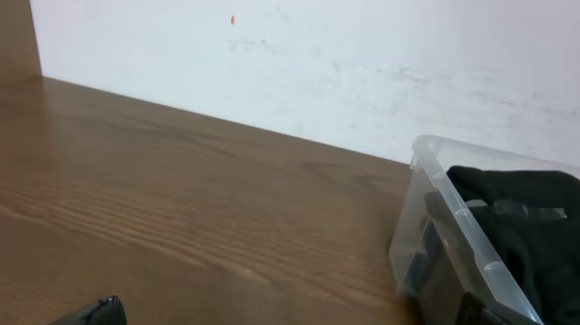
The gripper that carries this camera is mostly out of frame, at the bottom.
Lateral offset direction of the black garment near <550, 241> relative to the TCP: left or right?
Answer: right
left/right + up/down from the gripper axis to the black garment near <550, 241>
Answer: right: 157mm and down: 46mm
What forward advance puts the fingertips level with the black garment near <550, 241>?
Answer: 99mm
